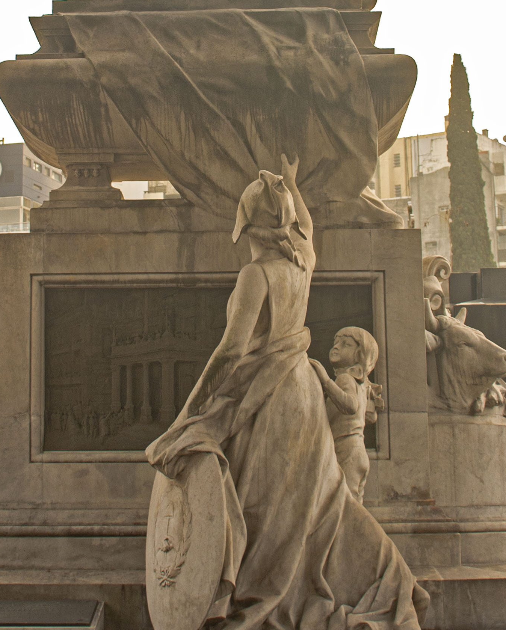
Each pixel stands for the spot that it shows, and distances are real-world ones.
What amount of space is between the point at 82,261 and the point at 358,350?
226 centimetres

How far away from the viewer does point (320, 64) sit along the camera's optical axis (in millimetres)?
8995

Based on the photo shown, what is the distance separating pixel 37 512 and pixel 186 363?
161 centimetres

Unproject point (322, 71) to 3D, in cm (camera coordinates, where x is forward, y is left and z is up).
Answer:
(899, -52, 189)

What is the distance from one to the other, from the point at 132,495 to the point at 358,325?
7.26 feet

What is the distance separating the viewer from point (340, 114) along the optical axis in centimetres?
898

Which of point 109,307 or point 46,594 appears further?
point 109,307

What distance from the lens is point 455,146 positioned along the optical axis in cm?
3677

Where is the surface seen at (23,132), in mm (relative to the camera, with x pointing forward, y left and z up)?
(9050, 1900, 1494)

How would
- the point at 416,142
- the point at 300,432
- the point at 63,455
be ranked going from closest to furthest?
1. the point at 300,432
2. the point at 63,455
3. the point at 416,142

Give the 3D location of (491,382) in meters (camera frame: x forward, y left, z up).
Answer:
(8.67, -1.85, -0.55)

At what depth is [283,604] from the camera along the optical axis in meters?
6.46

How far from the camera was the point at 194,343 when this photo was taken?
8349 mm

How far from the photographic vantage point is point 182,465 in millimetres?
6557

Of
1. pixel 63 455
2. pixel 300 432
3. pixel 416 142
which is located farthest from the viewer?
pixel 416 142

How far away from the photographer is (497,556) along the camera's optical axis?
8.15 m

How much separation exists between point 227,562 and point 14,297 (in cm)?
300

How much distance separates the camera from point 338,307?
8.61m

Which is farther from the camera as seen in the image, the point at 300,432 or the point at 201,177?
the point at 201,177

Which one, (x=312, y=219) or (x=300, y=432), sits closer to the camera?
(x=300, y=432)

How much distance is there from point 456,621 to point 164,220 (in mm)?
3735

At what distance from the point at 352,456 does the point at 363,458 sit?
11 centimetres

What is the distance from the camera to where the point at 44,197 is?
2387 inches
